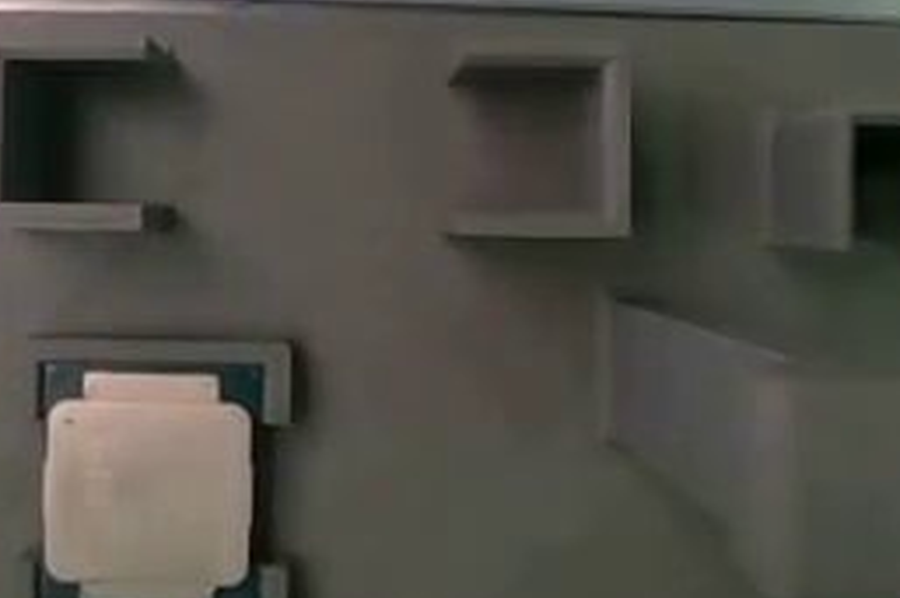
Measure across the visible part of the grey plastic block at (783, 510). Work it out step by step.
True size ≈ 2.8 cm
Edges: (764, 597), (815, 372)
Apparent size = √((815 - 764)² + (597 - 372)²) = 231 px
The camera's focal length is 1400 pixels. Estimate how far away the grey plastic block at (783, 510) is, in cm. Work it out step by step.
Depth = focal length · true size / apparent size = 1400 · 2.8 / 231 = 17.0 cm
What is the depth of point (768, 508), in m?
0.168
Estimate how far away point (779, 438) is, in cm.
16.8
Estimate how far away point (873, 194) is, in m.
0.298
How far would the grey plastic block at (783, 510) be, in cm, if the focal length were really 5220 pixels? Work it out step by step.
Depth = focal length · true size / apparent size = 5220 · 2.8 / 231 = 63.3 cm
